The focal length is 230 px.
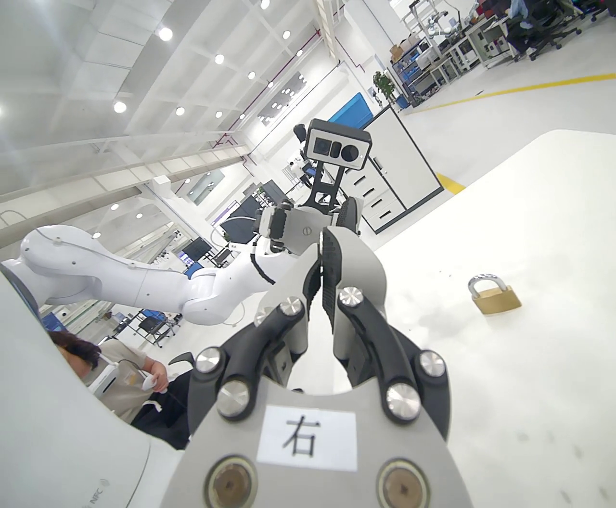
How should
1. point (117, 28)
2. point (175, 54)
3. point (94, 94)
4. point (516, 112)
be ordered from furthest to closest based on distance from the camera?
point (175, 54) → point (94, 94) → point (117, 28) → point (516, 112)

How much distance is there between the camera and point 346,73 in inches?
214.12

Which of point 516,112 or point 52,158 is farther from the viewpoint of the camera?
point 52,158

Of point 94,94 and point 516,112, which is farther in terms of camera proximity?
point 94,94

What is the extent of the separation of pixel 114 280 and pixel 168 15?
13.296ft

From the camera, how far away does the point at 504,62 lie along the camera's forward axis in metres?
3.484

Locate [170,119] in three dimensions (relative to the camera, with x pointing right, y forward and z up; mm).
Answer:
(-2678, 4489, 2434)

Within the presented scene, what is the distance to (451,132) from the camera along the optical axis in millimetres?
3033

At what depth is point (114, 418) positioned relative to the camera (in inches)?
13.39

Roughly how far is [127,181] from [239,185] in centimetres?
227.1

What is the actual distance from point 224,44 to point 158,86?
1.402 m

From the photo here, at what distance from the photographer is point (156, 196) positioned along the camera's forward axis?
180.79 inches

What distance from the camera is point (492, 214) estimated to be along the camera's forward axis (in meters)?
0.398

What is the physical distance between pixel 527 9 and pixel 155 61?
195.33 inches

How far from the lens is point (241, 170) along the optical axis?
5.580 meters

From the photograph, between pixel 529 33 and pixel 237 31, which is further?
pixel 237 31

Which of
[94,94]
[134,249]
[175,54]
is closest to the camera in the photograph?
[94,94]

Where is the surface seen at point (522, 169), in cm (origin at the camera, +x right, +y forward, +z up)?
(41.6, 41.8, 13.8)

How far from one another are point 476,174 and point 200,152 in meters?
5.816

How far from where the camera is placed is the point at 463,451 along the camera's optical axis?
19.9cm

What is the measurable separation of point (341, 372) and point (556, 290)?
318 millimetres

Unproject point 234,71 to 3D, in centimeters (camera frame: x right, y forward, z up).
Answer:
(-149.4, 480.0, 361.6)

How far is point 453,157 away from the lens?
2447 millimetres
